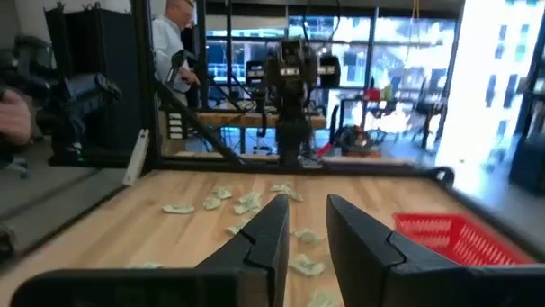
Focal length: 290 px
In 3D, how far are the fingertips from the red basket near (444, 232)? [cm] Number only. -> 41.7
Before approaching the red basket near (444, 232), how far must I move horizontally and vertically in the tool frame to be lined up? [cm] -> right: 23.1 and down: 20.2
